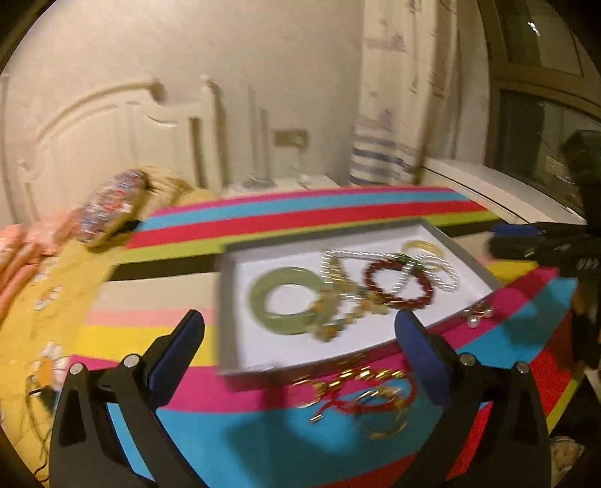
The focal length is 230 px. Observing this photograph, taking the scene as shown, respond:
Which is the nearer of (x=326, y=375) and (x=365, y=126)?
(x=326, y=375)

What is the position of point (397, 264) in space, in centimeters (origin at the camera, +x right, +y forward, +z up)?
(11.6, 25.8, -2.1)

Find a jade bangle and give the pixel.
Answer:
[262,300]

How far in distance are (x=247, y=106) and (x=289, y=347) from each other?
1.09 m

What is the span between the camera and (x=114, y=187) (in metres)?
0.67

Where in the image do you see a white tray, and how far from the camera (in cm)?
(230, 300), 22.8 cm

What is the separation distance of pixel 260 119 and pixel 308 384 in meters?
1.12

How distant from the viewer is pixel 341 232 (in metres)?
0.30

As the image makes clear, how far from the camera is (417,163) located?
664 mm

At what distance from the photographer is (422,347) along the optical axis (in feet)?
0.26

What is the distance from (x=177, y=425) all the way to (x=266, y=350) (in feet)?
0.33

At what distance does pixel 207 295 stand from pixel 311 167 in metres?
1.05

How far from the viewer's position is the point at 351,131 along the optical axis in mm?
1094

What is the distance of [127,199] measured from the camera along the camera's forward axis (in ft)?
2.07

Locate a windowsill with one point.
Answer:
[506, 187]

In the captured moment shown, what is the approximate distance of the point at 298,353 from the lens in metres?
0.18

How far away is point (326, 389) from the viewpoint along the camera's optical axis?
14.7cm

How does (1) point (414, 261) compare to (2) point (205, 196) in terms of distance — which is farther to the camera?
(2) point (205, 196)

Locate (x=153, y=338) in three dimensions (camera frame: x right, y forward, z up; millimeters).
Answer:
(-146, 184, -91)

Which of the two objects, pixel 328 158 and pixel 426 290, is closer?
pixel 426 290

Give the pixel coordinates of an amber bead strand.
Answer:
(338, 322)
